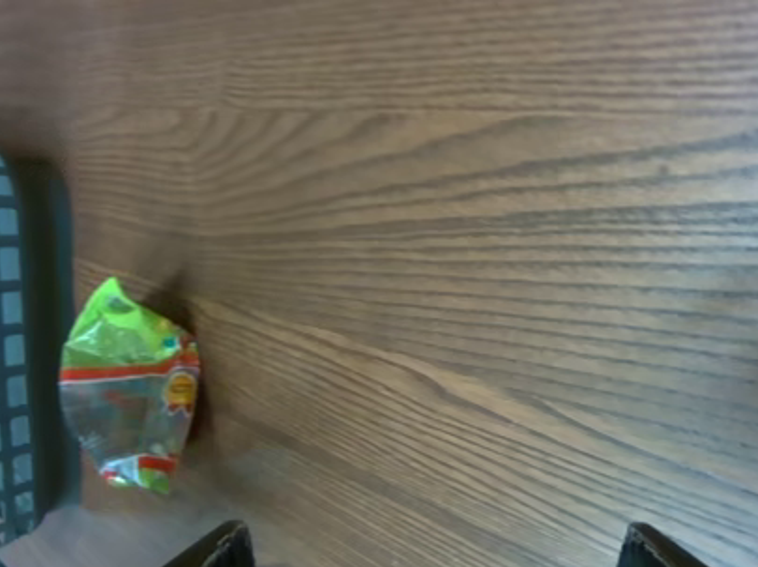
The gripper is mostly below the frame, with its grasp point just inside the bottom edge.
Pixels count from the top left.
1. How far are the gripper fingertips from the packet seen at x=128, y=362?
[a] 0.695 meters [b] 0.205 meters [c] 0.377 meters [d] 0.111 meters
[c]
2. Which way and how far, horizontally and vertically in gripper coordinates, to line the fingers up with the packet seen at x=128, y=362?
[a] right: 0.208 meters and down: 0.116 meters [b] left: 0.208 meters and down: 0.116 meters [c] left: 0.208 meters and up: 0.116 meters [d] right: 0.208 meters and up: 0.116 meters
[b]
